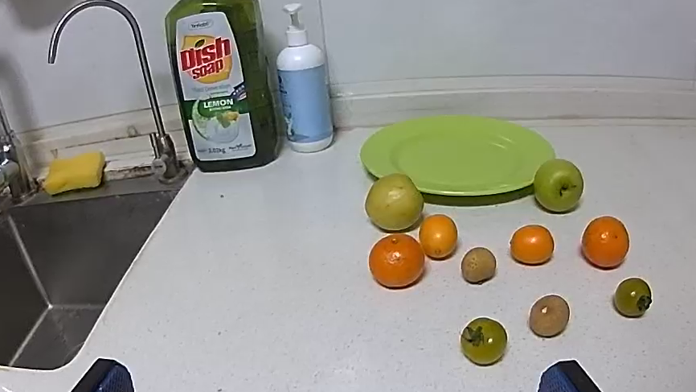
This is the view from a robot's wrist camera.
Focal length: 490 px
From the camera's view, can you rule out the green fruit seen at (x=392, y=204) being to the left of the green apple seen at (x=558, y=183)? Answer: no
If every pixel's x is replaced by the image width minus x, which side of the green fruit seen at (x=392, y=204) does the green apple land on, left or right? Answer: left
